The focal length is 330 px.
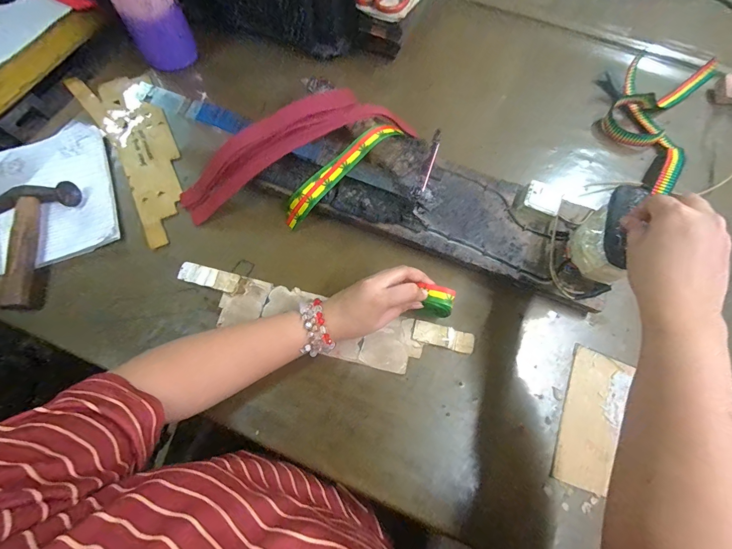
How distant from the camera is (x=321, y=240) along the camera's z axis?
462 millimetres

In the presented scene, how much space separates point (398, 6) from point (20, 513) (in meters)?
0.722

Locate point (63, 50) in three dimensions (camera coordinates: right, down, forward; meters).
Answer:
(-0.492, -0.364, 0.531)

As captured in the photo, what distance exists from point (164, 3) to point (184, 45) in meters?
0.066

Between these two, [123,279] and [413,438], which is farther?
[123,279]

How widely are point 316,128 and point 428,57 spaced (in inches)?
12.27

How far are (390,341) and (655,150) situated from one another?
539 mm

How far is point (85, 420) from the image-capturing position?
0.272 m

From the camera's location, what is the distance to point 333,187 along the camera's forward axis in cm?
45.2

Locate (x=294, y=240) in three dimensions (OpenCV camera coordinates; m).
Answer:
(-0.102, -0.049, 0.466)

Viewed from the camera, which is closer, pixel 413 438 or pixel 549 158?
pixel 413 438

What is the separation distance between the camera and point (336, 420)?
1.300 feet

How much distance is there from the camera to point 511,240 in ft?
1.465

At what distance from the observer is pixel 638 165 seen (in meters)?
0.527

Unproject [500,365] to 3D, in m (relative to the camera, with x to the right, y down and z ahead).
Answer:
(0.171, 0.115, 0.416)

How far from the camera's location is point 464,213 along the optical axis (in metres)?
0.459

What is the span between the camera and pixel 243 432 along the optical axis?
15.02 inches

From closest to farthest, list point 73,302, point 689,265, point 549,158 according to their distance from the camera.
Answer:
point 689,265 → point 73,302 → point 549,158

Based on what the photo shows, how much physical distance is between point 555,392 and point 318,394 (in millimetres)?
295

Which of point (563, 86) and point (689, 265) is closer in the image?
point (689, 265)

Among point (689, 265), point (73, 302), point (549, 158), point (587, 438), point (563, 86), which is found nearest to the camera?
point (689, 265)

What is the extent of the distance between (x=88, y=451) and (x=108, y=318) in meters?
0.229

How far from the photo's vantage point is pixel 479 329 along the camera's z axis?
1.400 feet
